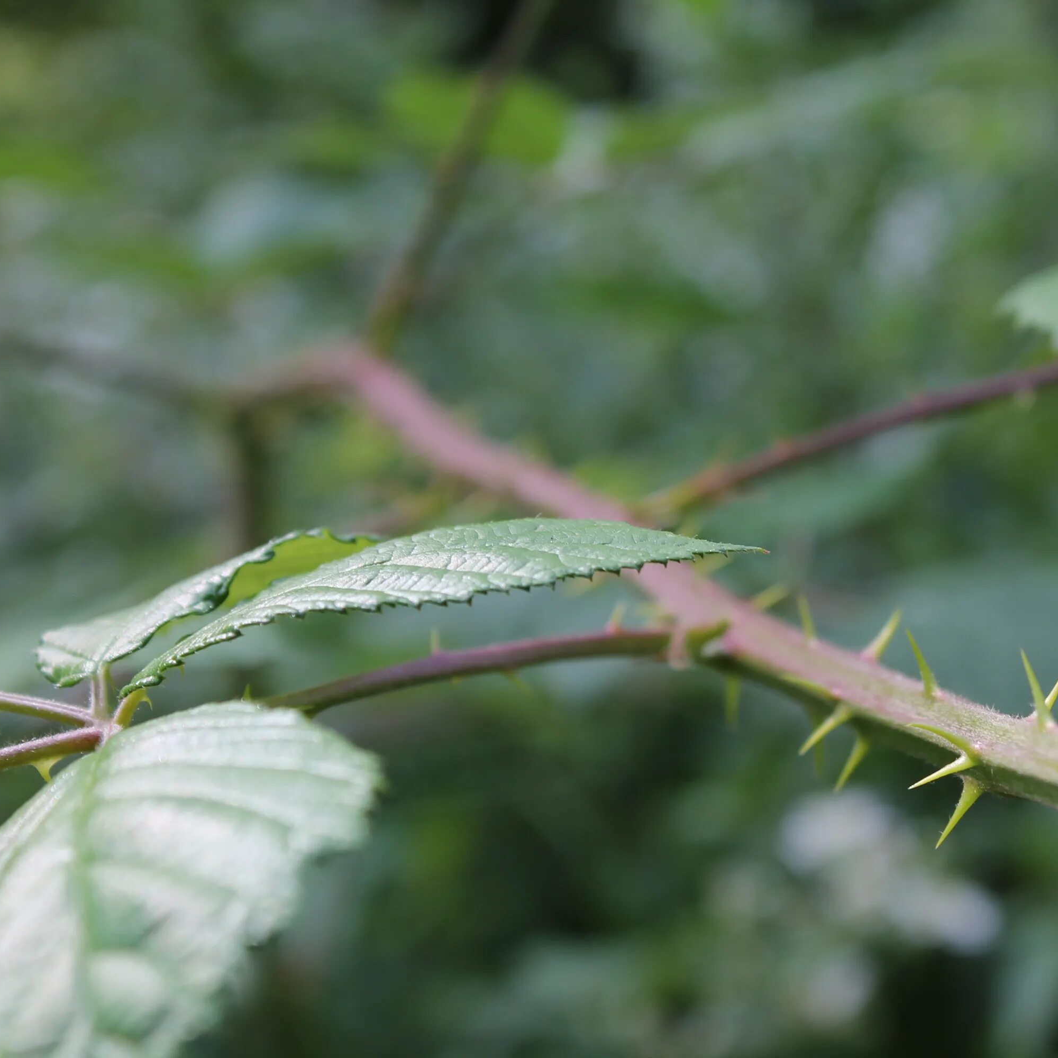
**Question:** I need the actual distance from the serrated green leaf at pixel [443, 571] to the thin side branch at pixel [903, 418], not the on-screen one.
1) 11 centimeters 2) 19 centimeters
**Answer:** 1

